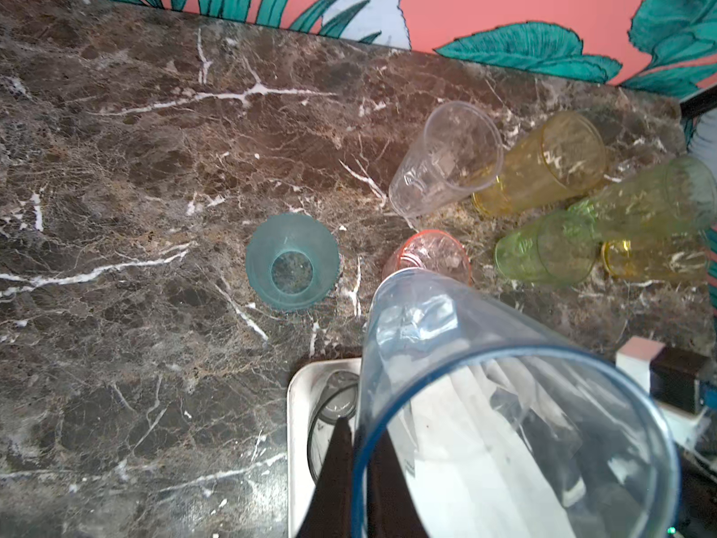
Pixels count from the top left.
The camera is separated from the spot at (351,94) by 41.3 cm.
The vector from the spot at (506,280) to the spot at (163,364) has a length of 44.9 cm.
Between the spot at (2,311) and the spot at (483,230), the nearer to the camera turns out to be the spot at (2,311).
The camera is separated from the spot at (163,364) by 33.3 cm.
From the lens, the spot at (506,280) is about 44.0 cm away.
